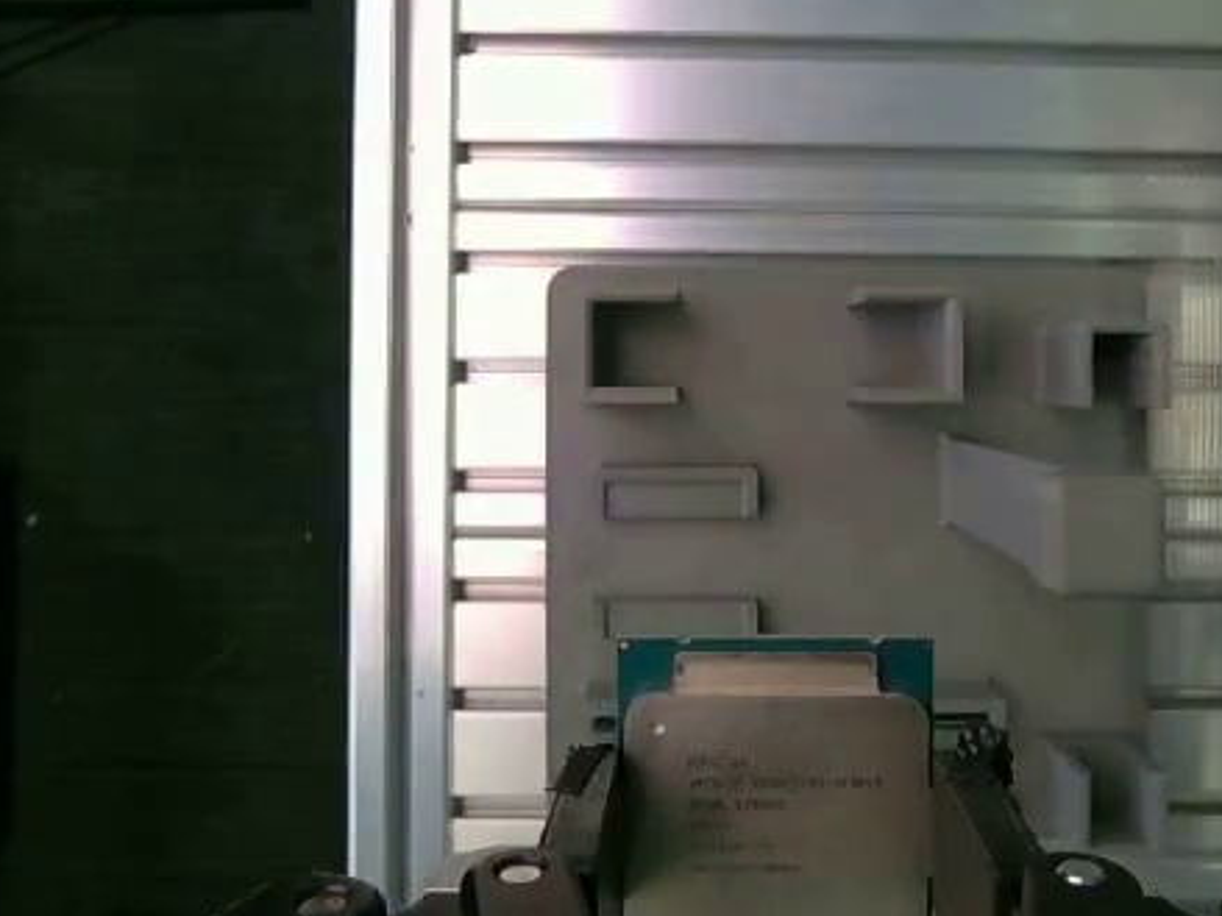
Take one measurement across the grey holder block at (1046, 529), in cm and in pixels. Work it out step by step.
Real size ~ 2.8 cm
Edges: (1036, 581), (1059, 469)
Size in pixels = sqrt((1059 - 1036)**2 + (581 - 469)**2) = 114 px
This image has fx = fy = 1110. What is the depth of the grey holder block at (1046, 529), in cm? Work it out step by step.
Depth = focal length * real size / size in pixels = 1110 * 2.8 / 114 = 27.3 cm
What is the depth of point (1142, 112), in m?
0.407
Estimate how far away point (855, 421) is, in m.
0.398
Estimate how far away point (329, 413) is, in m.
1.227
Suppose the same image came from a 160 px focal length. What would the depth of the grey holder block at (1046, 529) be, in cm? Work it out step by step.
Depth = focal length * real size / size in pixels = 160 * 2.8 / 114 = 3.9 cm
